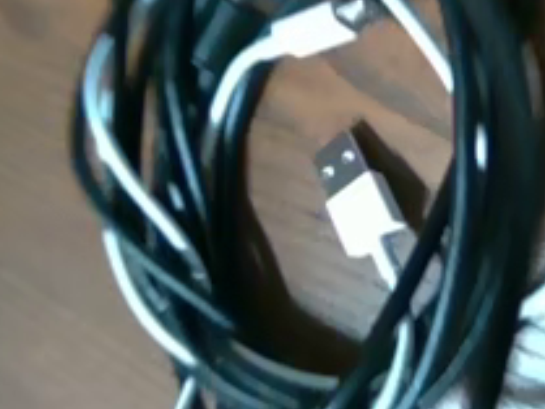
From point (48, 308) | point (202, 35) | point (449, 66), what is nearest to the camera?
point (449, 66)

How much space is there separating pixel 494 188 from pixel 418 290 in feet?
0.115

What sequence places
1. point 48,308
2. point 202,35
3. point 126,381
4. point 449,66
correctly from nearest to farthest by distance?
point 449,66 → point 202,35 → point 126,381 → point 48,308

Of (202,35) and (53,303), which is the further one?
(53,303)

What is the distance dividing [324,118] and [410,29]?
0.034 metres

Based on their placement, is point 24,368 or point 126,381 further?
point 24,368

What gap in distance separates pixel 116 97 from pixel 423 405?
10.0 centimetres

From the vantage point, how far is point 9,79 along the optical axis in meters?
0.270

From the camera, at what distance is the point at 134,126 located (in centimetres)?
20.7

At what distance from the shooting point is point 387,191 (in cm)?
17.9

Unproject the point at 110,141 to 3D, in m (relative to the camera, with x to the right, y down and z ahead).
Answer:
(-0.036, -0.014, 0.201)

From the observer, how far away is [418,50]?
17.7 cm

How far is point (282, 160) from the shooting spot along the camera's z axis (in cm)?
20.4

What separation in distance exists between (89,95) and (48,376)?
110mm

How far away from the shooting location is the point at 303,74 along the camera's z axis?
197 mm

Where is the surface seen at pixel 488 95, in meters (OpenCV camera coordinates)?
(0.040, -0.020, 0.153)

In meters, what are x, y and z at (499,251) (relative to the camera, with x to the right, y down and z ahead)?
(0.043, 0.009, 0.155)

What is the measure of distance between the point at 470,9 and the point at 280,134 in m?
0.064

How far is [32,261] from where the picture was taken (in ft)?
0.897

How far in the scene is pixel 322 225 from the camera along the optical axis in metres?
0.199

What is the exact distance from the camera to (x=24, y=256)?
276 millimetres

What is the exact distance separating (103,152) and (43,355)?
101mm
